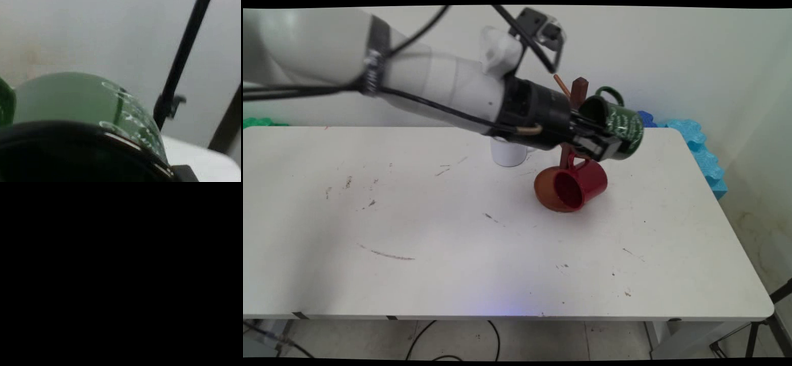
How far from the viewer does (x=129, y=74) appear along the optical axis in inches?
45.95

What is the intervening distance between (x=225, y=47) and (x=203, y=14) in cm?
35.4

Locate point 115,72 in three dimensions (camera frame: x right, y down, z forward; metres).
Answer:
(-0.012, -0.041, 1.168)

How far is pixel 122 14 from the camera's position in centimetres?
107.4

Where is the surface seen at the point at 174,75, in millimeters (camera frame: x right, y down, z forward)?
(81, -23, 810)

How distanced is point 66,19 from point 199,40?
10.75 inches

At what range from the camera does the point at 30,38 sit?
1137mm

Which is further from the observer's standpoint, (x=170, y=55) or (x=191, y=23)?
(x=170, y=55)

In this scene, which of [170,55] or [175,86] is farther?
[170,55]

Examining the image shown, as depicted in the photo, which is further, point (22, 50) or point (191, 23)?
point (22, 50)

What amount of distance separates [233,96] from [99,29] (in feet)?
1.082

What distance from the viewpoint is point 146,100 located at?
1.206 m

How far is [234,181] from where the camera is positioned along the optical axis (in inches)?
25.29

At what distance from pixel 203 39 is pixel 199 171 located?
0.481 metres

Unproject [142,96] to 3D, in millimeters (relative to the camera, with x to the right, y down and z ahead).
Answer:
(49, 13, 1203)

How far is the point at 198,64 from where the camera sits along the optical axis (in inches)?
43.76

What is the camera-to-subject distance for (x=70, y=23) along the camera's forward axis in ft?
3.609

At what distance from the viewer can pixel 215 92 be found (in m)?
1.153

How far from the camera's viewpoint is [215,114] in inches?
47.03

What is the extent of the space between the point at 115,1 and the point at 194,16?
341 mm

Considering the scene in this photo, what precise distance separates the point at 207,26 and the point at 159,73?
0.513 ft
